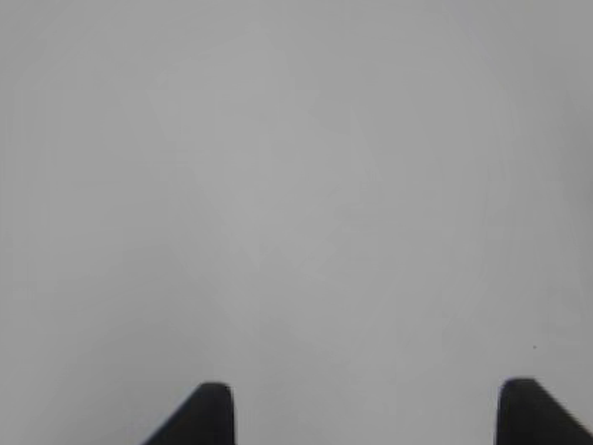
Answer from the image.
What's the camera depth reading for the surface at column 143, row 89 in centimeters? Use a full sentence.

The surface at column 143, row 89 sits 53.1 centimetres from the camera.

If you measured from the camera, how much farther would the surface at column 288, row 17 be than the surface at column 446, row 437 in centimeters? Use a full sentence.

The range offset of the surface at column 288, row 17 beyond the surface at column 446, row 437 is 26.1 centimetres.

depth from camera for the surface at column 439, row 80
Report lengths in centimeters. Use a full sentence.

From the viewpoint of this photo, the surface at column 439, row 80 is 53.1 centimetres away.

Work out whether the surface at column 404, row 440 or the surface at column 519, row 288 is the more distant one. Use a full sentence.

Depth comparison of the surface at column 404, row 440 and the surface at column 519, row 288: the farther is the surface at column 519, row 288.

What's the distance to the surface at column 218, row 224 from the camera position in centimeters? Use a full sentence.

The distance from the camera to the surface at column 218, row 224 is 43.5 centimetres.

